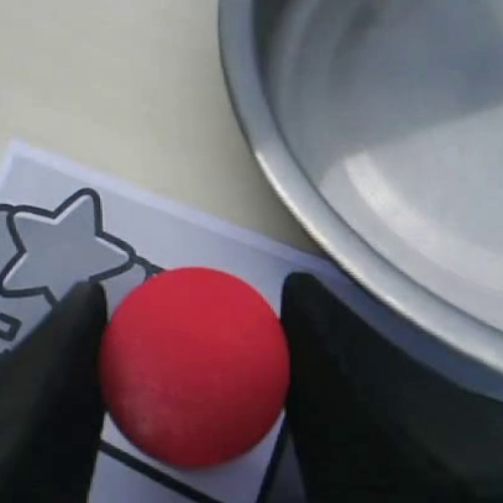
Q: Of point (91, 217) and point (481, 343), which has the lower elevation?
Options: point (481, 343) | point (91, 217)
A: point (91, 217)
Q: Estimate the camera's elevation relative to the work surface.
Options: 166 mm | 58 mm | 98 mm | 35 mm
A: 166 mm
